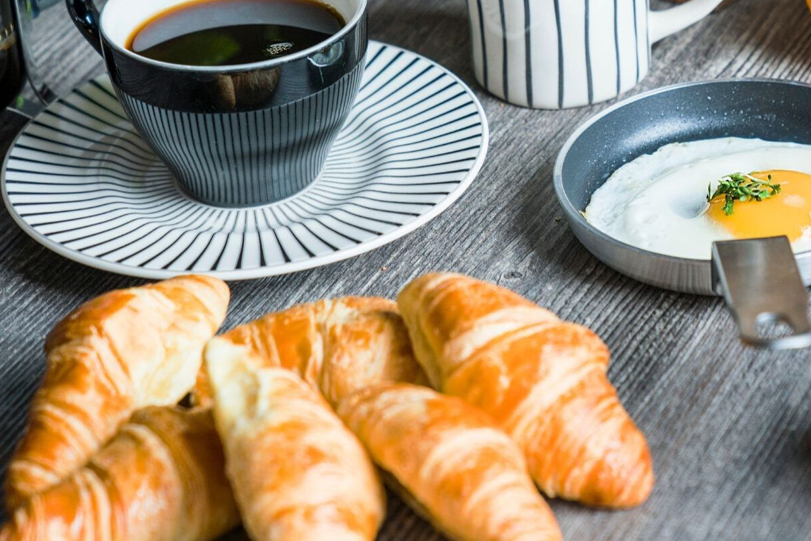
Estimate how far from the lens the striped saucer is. approximately 822 mm
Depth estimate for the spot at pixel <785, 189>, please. approximately 821 mm
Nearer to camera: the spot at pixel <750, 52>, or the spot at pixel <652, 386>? the spot at pixel <652, 386>
